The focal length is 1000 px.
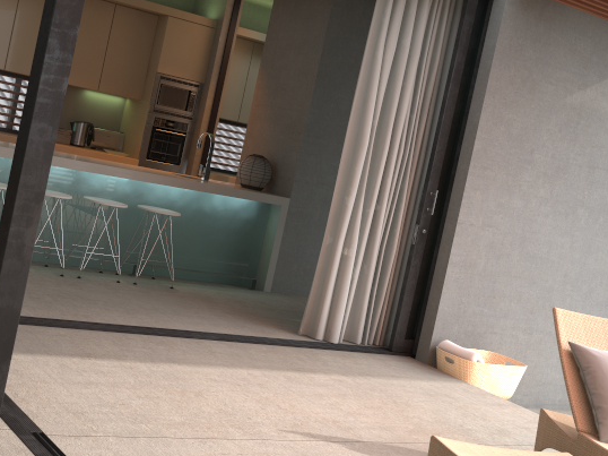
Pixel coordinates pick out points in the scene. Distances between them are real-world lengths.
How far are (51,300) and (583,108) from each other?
445cm

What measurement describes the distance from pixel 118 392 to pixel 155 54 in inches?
246

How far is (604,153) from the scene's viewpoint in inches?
331

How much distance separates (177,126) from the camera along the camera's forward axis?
10.8 metres

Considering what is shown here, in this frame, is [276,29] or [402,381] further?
[276,29]

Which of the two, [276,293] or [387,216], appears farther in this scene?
[276,293]

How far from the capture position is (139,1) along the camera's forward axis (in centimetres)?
1028

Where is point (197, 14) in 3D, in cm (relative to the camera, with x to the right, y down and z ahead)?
(-122, -244, 1124)

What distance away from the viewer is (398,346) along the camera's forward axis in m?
7.77

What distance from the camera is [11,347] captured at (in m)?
4.07

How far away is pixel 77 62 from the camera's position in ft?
33.6

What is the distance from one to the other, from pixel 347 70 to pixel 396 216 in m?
2.21

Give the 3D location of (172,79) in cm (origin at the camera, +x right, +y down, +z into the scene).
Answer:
(-143, -160, 1068)

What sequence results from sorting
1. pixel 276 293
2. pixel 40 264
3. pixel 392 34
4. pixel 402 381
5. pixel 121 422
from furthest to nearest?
pixel 276 293, pixel 40 264, pixel 392 34, pixel 402 381, pixel 121 422

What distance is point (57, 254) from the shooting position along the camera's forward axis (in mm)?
8121

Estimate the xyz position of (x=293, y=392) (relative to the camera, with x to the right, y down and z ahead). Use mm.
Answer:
(-67, 945, 5862)

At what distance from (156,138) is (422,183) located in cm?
387

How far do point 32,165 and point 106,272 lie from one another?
4580 millimetres

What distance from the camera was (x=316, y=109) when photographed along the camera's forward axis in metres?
9.33

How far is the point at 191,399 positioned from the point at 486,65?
3.72m

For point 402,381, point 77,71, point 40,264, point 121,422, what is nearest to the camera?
point 121,422

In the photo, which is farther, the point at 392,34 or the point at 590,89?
the point at 590,89

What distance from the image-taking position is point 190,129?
10922 mm
